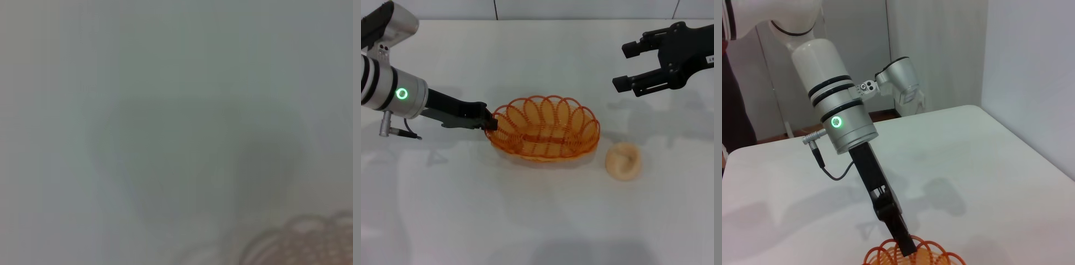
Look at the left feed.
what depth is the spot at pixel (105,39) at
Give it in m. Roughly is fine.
0.23
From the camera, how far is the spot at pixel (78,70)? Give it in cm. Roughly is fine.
22
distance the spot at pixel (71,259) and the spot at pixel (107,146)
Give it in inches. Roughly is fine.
2
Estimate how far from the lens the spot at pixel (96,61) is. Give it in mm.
229
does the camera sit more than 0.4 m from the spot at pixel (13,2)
no
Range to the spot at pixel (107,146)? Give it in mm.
218
